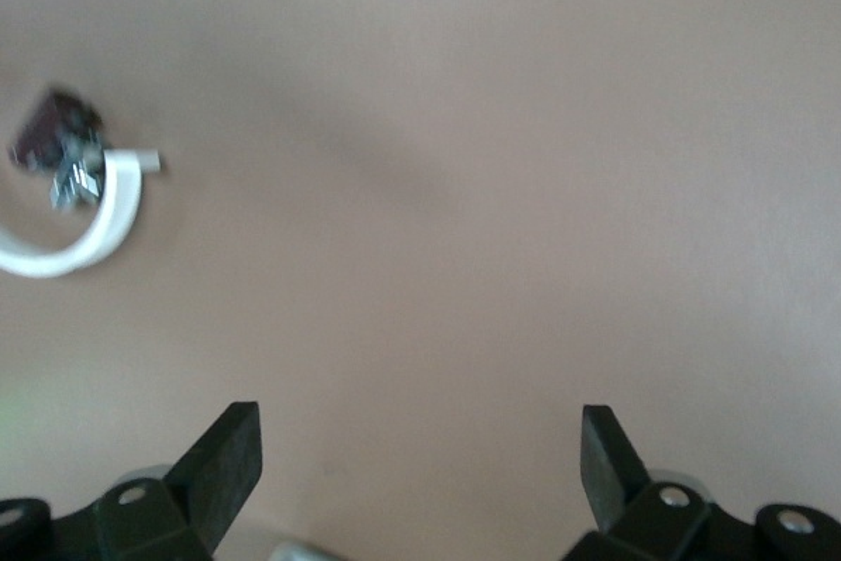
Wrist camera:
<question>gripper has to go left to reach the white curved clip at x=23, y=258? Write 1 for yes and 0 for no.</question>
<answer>1</answer>
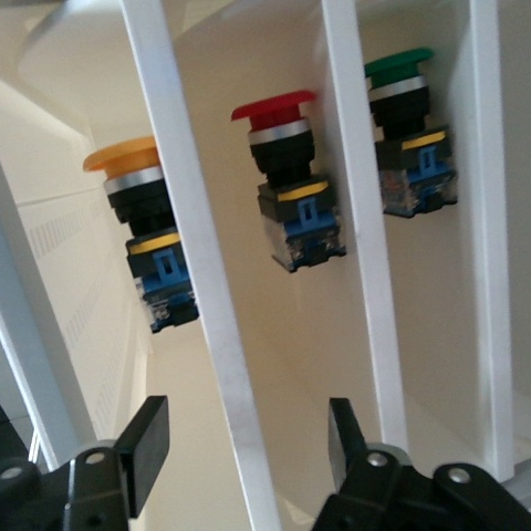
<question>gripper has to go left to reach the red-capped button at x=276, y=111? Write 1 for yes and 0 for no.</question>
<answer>0</answer>
